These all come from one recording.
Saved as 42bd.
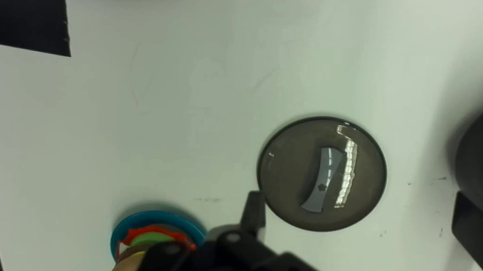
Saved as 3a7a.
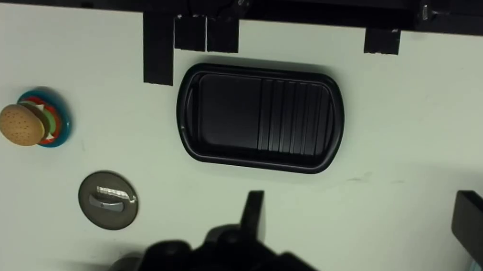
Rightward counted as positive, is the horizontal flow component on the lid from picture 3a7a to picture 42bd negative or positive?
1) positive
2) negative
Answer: 1
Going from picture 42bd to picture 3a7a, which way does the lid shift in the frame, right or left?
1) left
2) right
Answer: 1
